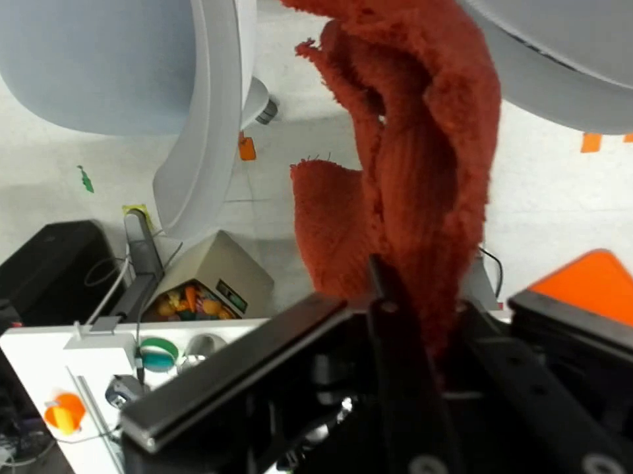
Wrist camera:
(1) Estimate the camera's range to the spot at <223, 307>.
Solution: 140.2 centimetres.
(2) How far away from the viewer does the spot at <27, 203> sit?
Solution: 155.6 centimetres.
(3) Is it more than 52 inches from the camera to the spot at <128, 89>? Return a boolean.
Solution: False
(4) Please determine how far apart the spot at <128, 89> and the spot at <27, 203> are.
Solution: 89.9 centimetres.
